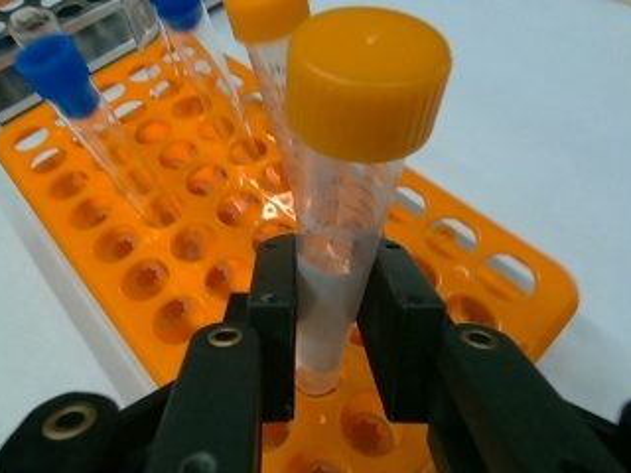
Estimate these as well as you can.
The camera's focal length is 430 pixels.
Operator: Would the tube @ <338, 245> be more than 2 inches from the camera in this shot? Reply YES or NO.
Robot: YES
Operator: Would the spot at pixel <113, 176> be more than 2.6 inches from the camera in this shot? Reply YES or NO.
Robot: YES
Operator: Would the orange rack @ <113, 245> be more than 9 inches from the camera in this shot? Reply YES or NO.
Robot: NO
Operator: Would the spot at pixel <265, 26> be more than 2.3 inches from the camera in this shot? Reply YES or NO.
Robot: YES
